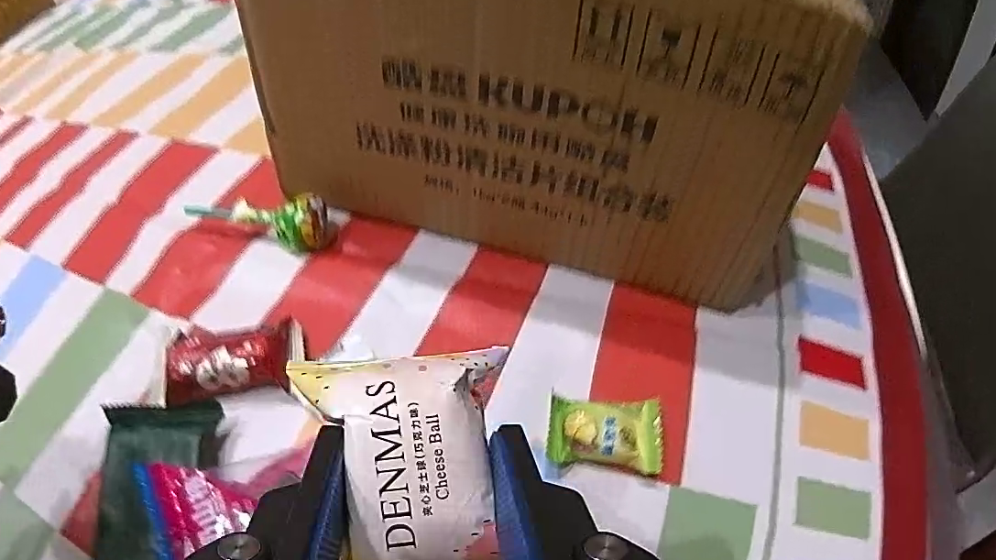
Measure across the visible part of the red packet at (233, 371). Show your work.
Actual span ≈ 2.4 cm
Endpoints: (228, 331), (237, 393)
Span in pixels = √((237 - 228)² + (393 - 331)²) = 63 px
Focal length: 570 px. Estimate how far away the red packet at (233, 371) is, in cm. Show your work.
Depth = focal length × actual span / span in pixels = 570 × 2.4 / 63 = 21.7 cm
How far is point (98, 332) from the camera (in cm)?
23.6
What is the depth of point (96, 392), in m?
0.215
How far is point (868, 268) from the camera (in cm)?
24.3
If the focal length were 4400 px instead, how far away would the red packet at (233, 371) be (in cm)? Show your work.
Depth = focal length × actual span / span in pixels = 4400 × 2.4 / 63 = 167.6 cm
